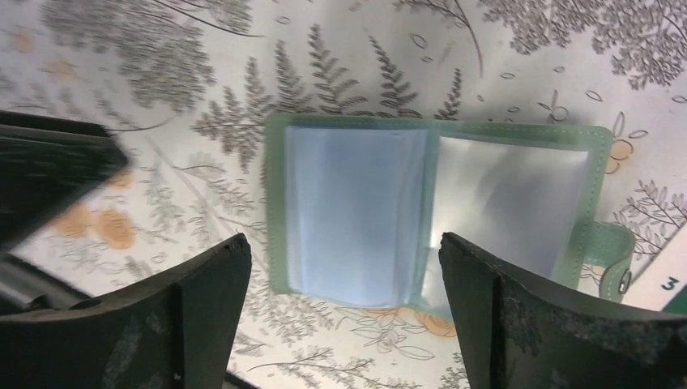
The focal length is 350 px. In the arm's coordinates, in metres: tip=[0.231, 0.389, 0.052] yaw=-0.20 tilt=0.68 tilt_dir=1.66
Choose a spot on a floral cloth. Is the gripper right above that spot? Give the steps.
Floral cloth: at (175, 70)
Spot straight below the gripper: (359, 220)
Gap right in the image: about -0.104 m
Gap up in the image: about 0.078 m
Image right, in the arm's axes = (cos(yaw), sin(yaw)) = (cos(-0.20), sin(-0.20)) = (0.980, -0.199)
Image up, in the arm's axes = (-sin(yaw), cos(yaw)) = (0.199, 0.980)
Move = gap right * image right + gap up * image up = -0.104 * (0.980, -0.199) + 0.078 * (0.199, 0.980) = (-0.086, 0.097) m
Goal = tip + move = (0.231, 0.389) + (-0.086, 0.097) = (0.145, 0.486) m
Distance to move = sqrt((-0.086)^2 + 0.097^2) = 0.130 m
Lined up (within 0.02 m)? 0.130 >= 0.02, so no
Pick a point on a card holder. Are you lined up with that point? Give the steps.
Card holder: at (380, 182)
Spot straight below the gripper: (359, 220)
Gap right in the image: about 0.011 m
Gap up in the image: about 0.021 m
Image right, in the arm's axes = (cos(yaw), sin(yaw)) = (cos(-0.20), sin(-0.20)) = (0.980, -0.199)
Image up, in the arm's axes = (-sin(yaw), cos(yaw)) = (0.199, 0.980)
Move = gap right * image right + gap up * image up = 0.011 * (0.980, -0.199) + 0.021 * (0.199, 0.980) = (0.015, 0.018) m
Goal = tip + move = (0.231, 0.389) + (0.015, 0.018) = (0.246, 0.407) m
Distance to move = sqrt(0.015^2 + 0.018^2) = 0.023 m
Lined up (within 0.02 m)? 0.023 >= 0.02, so no
